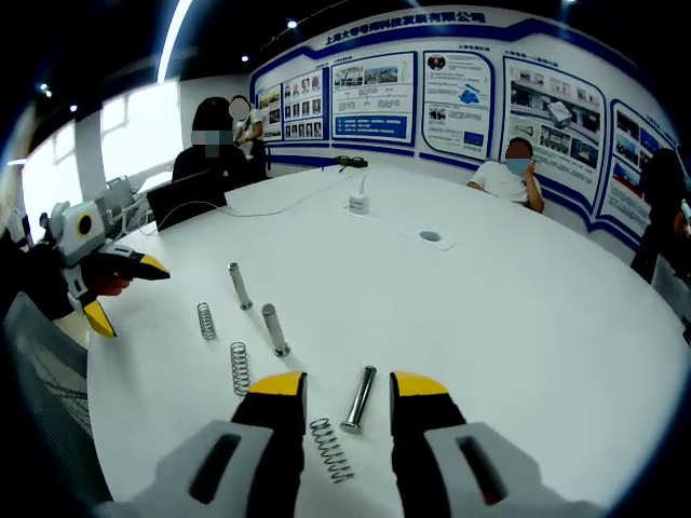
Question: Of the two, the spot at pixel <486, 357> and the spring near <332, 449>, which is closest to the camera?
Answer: The spring near <332, 449>.

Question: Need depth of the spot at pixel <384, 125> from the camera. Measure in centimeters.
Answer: 204.3 centimeters.

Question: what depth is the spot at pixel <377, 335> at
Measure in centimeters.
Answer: 22.0 centimeters.

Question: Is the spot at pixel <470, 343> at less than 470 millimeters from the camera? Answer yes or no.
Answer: Yes.

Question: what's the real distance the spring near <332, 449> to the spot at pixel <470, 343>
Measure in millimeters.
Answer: 168 millimeters.

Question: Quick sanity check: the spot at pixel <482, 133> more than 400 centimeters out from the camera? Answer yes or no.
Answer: No.

